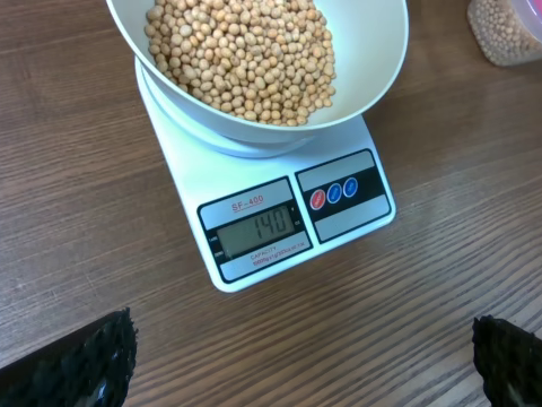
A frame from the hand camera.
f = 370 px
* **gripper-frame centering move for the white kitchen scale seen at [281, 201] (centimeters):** left by 2.3, then down by 4.1
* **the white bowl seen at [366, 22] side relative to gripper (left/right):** right
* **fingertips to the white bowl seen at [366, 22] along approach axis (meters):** 0.210
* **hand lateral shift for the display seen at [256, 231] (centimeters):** left by 3.9
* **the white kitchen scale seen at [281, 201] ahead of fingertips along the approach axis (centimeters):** 16.5
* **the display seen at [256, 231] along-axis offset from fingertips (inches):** 5.9
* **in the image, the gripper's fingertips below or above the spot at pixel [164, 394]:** above
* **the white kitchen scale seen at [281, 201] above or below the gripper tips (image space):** above
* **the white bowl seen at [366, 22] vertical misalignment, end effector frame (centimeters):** up by 7.4
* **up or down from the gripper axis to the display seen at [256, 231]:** down
